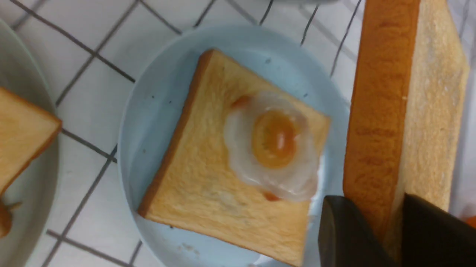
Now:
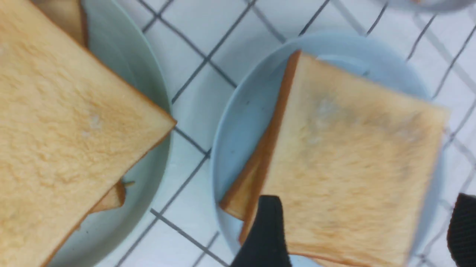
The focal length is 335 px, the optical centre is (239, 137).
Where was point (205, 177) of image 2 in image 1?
[113, 182]
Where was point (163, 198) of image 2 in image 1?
[63, 217]
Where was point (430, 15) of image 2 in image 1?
[313, 6]
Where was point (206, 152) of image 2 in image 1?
[109, 155]
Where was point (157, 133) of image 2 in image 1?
[39, 137]
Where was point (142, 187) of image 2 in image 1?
[33, 207]
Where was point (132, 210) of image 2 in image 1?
[23, 235]
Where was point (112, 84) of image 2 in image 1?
out of view
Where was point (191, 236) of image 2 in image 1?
[104, 254]
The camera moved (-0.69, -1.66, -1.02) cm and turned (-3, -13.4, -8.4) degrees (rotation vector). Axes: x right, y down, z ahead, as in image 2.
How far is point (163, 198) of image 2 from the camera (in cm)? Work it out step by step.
Same point in image 1: (63, 217)
Lens distortion: small
With the camera's turn undone = (63, 217) rotated by (3, 13.4, 8.4) degrees = (147, 174)
Disparity in y = 174 - 198 = -24 px
Pixels from centre = 174 - 137 = 37 px
Depth = (focal length * move down - pixels from centre * move ahead) / disparity = (335 * (-1.66) - 37 * (-1.02)) / (-24) = (-556.1 - (-37.74)) / (-24) = -518.36 / (-24) = 21.6 cm
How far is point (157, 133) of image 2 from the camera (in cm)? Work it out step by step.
Same point in image 1: (39, 137)
Lens distortion: small
With the camera's turn undone = (39, 137) rotated by (3, 13.4, 8.4) degrees = (136, 99)
Disparity in y = 99 - 133 = -34 px
Pixels from centre = 99 - 137 = -38 px
Depth = (focal length * move down - pixels from centre * move ahead) / disparity = (335 * (-1.66) - (-38) * (-1.02)) / (-34) = (-556.1 - 38.76) / (-34) = -594.86 / (-34) = 17.5 cm
